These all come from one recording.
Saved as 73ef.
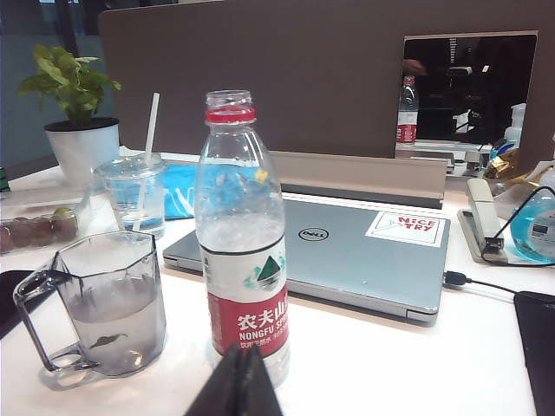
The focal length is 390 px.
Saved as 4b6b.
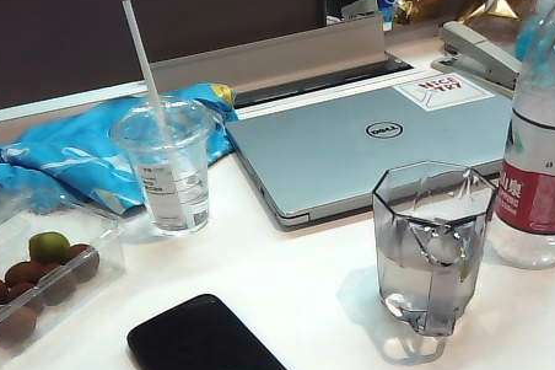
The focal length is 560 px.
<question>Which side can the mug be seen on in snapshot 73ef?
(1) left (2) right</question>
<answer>(1)</answer>
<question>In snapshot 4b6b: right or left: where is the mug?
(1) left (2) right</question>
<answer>(2)</answer>
